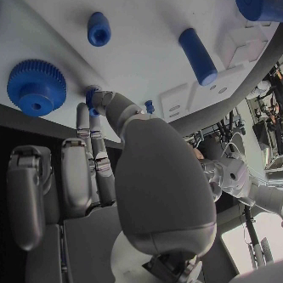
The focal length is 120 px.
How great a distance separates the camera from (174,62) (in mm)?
108

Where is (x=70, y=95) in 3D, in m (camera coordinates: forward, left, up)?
(0.115, 0.084, 0.045)

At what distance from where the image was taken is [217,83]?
186 mm

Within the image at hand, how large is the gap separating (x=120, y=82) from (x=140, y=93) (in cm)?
5.6

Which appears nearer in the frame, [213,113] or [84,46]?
[84,46]

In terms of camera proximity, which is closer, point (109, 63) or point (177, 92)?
point (109, 63)

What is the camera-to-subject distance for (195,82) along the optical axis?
17.3cm

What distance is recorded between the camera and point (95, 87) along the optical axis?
0.396 feet

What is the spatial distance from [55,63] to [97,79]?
0.047 metres

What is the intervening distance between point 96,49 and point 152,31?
0.139ft

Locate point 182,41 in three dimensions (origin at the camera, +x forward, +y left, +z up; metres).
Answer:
(0.078, -0.036, 0.064)

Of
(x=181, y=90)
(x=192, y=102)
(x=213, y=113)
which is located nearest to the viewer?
(x=181, y=90)

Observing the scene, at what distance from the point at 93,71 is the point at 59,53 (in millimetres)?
37

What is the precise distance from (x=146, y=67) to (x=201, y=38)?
0.196 feet

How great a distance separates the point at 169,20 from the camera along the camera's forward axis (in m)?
0.064

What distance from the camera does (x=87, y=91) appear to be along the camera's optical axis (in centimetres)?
12.1

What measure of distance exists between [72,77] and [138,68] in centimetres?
6.6

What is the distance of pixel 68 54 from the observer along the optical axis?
0.071 metres

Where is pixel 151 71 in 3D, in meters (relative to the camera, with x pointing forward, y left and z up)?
(0.115, -0.012, 0.059)

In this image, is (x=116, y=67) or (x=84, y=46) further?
(x=116, y=67)

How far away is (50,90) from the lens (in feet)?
0.258

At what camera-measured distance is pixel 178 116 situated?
306 millimetres

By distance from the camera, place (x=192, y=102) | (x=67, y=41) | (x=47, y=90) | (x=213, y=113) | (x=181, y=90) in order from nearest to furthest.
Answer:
(x=67, y=41) < (x=47, y=90) < (x=181, y=90) < (x=192, y=102) < (x=213, y=113)
